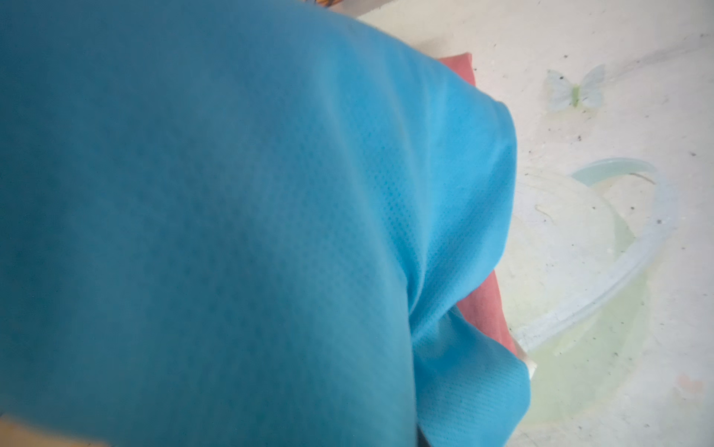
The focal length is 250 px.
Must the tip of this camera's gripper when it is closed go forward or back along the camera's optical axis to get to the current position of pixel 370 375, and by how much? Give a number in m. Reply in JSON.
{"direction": "back", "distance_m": 0.042}

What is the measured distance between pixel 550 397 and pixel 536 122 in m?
0.207

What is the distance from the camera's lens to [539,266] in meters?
0.202

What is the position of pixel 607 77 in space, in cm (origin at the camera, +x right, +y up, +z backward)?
(20.3, 10.0, -19.5)

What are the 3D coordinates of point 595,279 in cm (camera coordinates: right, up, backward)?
(19.3, -4.7, -19.5)

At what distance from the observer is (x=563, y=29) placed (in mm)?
201

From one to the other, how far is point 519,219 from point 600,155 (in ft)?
0.244

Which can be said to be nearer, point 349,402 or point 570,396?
point 349,402

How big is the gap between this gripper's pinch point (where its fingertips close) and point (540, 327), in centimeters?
19.3

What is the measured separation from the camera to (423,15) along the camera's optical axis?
22.1 cm

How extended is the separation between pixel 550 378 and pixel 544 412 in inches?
1.02

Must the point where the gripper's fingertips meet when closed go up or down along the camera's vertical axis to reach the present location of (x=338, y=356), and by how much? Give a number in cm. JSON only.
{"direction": "up", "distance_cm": 2.5}

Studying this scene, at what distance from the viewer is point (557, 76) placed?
20.1 centimetres

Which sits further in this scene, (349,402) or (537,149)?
(537,149)

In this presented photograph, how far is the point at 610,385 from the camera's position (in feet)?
0.634

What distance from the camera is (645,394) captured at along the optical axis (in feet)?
0.620

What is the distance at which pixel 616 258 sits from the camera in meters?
0.193

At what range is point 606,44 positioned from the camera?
0.640 feet

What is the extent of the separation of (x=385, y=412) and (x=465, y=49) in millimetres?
253

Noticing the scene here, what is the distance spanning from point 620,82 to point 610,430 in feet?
0.818

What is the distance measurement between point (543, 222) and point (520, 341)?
0.092 meters

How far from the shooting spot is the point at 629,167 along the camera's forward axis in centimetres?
19.2

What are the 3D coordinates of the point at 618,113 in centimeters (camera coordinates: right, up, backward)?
(21.0, 7.3, -19.3)

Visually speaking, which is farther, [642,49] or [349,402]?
[642,49]

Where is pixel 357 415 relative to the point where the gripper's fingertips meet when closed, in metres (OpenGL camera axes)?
(0.003, 0.014, 0.045)
